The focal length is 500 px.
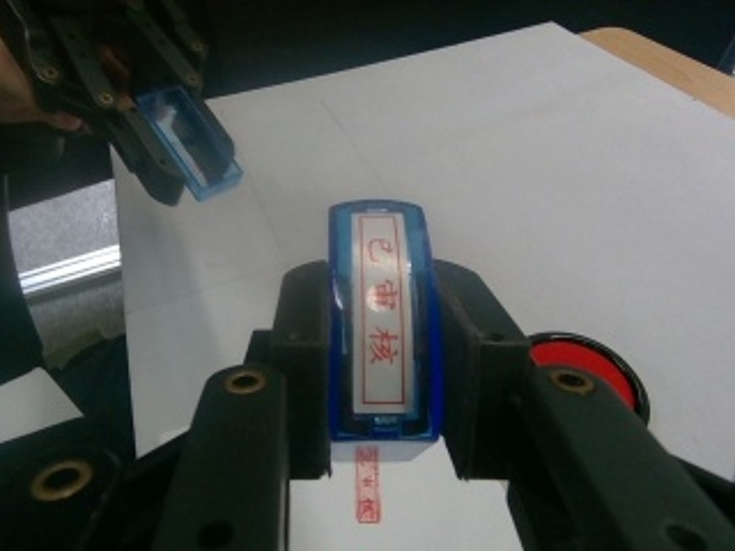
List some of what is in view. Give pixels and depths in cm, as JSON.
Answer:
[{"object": "blue stamp", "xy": [382, 329], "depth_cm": 9.1}]

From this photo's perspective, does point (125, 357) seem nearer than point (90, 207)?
Yes

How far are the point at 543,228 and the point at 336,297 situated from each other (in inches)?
11.27

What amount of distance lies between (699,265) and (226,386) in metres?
0.340

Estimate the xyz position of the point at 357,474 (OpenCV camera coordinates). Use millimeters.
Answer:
(-5, 94, 235)

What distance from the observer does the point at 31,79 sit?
7.67 inches

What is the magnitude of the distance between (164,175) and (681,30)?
1352 millimetres

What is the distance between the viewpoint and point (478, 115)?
0.447m

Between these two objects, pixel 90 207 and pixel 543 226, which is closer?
pixel 543 226

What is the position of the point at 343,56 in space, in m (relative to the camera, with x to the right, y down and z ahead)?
(-0.043, -0.377, 0.854)

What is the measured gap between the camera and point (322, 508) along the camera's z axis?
22.4 cm

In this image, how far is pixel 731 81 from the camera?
0.502 meters

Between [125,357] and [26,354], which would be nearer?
[125,357]

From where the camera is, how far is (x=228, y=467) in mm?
54

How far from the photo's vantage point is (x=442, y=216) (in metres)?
0.358

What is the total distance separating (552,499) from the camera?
6.8cm

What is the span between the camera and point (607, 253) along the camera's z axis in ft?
1.087

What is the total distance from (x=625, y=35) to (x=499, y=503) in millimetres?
564
